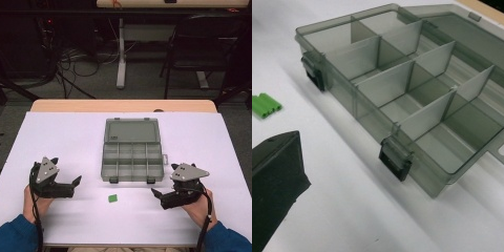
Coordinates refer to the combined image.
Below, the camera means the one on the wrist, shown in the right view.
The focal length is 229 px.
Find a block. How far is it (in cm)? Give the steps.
Location: (263, 105)
Edge pixels: (256, 113), (269, 96)
Apparent size = √((269 - 256)² + (113 - 96)²) = 21 px
Actual size ≈ 1.9 cm
Distance = focal length × actual size / apparent size = 229 × 1.9 / 21 = 20.7 cm
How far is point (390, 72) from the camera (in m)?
0.19
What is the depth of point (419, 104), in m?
0.23
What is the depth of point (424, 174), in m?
0.16
